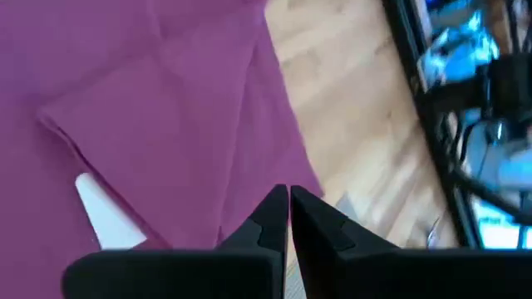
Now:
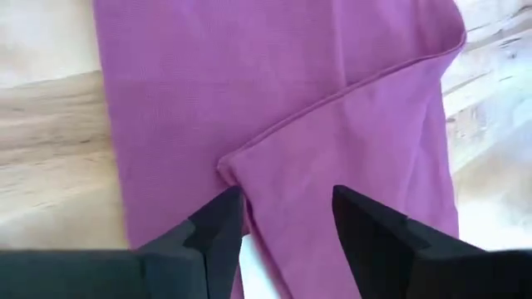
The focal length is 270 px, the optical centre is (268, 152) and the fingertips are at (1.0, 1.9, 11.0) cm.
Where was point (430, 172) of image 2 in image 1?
[271, 106]
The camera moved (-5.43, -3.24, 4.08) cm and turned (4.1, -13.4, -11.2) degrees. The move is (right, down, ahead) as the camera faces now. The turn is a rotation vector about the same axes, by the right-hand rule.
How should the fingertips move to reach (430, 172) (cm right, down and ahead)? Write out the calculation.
Same point in image 1: (271, 106)
Lens distortion: small
Without the rotation = (271, 106) rotated by (-4.1, 13.4, 11.2) degrees = (342, 132)
Shift in x = 342 − 430 = -88 px
Pixels from centre = 342 − 268 = 74 px
Depth = (focal length × move right − pixels from centre × move ahead) / shift = (270 × (-5.43) − 74 × 4.08) / (-88) = (-1466.1 − 301.92) / (-88) = -1768.02 / (-88) = 20.1 cm
Right of the camera = (x − centre x) × depth / focal length = (430 − 268) × 20.1 / 270 = 12.1 cm
Down from the camera = (y − centre y) × depth / focal length = (172 − 152) × 20.1 / 270 = 1.5 cm
From the fingertips = (right, down, depth) − fingertips = (12.1, 1.5, 20.1) − (1.0, 1.9, 11.0) = (11.1, -0.4, 9.1) cm
If I closed now, would that point be between the fingertips? no
